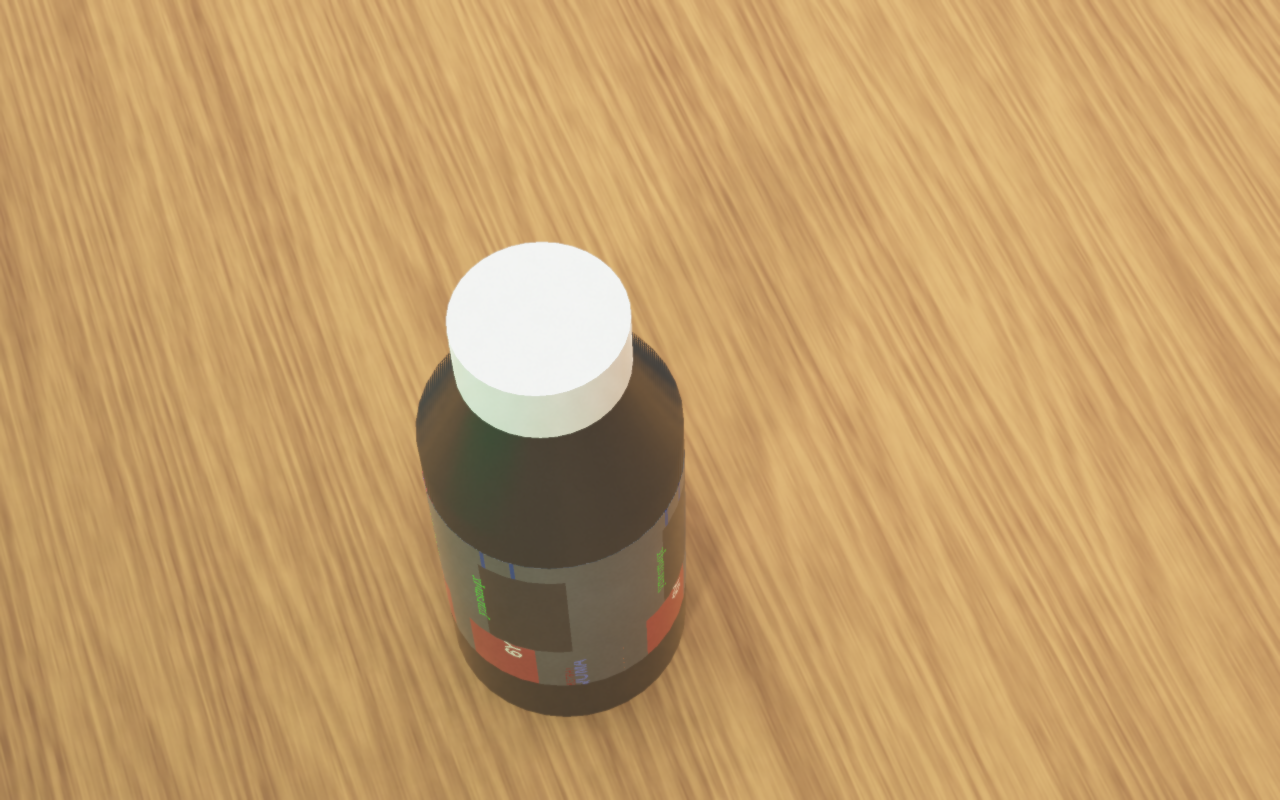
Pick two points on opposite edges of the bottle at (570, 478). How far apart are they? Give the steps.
Actual size ~ 4.5 cm
Opposite edges: (424, 481), (684, 477)
Apparent size = sqrt((684 - 424)**2 + (481 - 477)**2) = 260 px
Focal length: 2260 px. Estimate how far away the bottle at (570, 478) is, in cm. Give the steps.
Distance from the camera = focal length * actual size / apparent size = 2260 * 4.5 / 260 = 39.1 cm
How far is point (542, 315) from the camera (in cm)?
36.7
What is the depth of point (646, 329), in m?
0.493
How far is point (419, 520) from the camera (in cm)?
46.9
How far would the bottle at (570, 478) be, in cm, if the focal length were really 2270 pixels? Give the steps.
Distance from the camera = focal length * actual size / apparent size = 2270 * 4.5 / 260 = 39.3 cm
